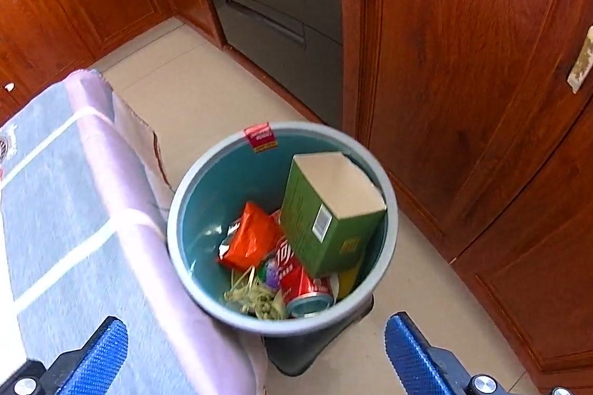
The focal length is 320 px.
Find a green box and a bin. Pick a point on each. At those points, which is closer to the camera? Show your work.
Green box: at (332, 209), depth ≈ 28.2 cm
Bin: at (230, 176), depth ≈ 39.8 cm
Compare the depths: 28.2 < 39.8
Closer: green box
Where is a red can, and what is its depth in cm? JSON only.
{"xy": [306, 294], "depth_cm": 34.1}
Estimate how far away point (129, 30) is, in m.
1.168
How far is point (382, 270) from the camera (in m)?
0.268
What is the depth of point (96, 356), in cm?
8.4
